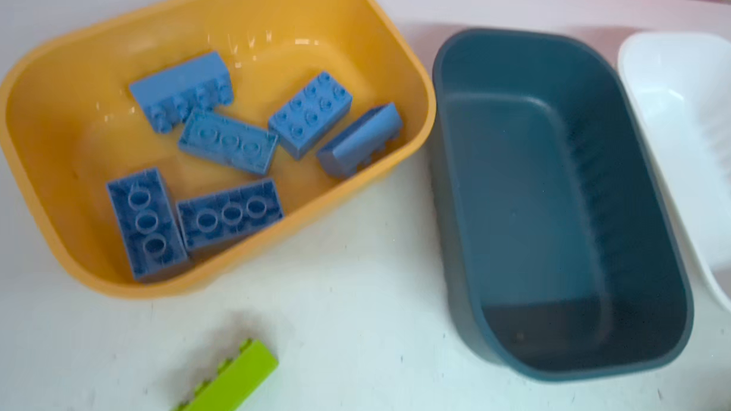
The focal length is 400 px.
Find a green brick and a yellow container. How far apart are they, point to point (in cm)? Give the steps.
Green brick: pixel (222, 404), depth ≈ 22.5 cm
Yellow container: pixel (27, 121), depth ≈ 23.1 cm
Gap in the image plane ≈ 19.0 cm
Depth gap = 23.1 − 22.5 = 0.6 cm
Distance = √(gap in the image plane² + depth gap²) = √(19.0² + 0.6²) = 19.0 cm
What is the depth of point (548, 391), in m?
0.30
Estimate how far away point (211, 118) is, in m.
0.30
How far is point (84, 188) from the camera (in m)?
0.27
